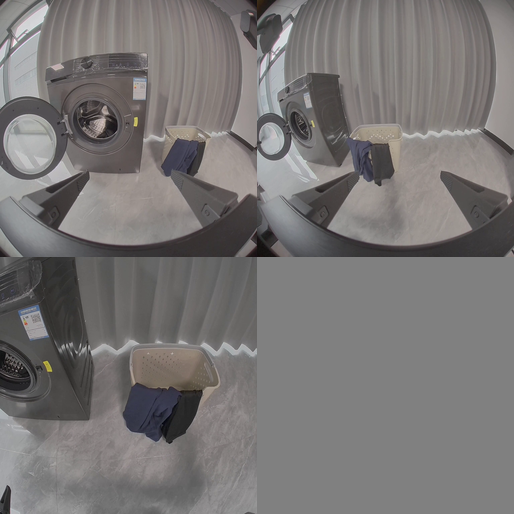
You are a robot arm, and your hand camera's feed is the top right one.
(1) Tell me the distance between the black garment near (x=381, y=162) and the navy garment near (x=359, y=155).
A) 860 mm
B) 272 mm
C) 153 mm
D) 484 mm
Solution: C
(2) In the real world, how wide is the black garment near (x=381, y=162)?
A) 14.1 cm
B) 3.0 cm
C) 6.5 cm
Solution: A
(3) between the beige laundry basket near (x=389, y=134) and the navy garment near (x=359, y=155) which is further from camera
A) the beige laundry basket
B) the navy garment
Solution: A
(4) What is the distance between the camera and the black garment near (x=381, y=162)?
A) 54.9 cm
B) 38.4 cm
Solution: A
